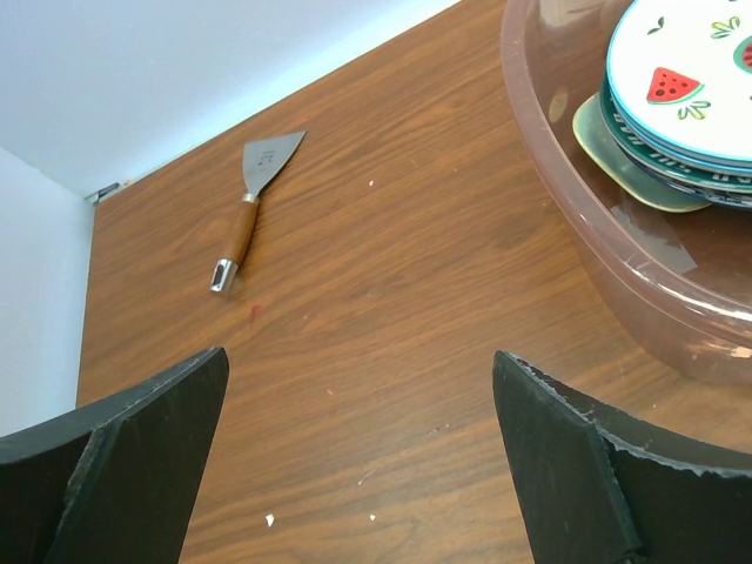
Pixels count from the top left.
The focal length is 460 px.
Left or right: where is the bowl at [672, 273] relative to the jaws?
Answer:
right
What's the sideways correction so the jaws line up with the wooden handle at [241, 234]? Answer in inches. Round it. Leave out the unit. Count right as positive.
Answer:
-6
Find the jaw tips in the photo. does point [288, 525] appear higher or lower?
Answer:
lower
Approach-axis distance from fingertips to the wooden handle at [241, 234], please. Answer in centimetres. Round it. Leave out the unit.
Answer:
29
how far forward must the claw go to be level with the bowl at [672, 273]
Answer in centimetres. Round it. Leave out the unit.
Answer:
4
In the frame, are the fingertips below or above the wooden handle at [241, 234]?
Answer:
below
